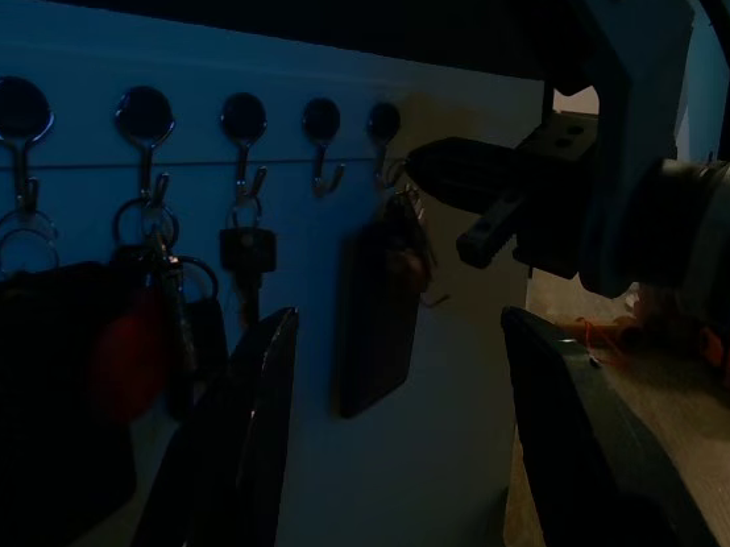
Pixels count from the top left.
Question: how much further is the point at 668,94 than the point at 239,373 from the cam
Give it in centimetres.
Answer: ~7.9 centimetres

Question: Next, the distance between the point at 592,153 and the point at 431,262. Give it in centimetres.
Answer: ~10.7 centimetres

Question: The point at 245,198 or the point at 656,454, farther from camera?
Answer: the point at 245,198

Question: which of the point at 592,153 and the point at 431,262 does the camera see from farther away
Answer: the point at 431,262

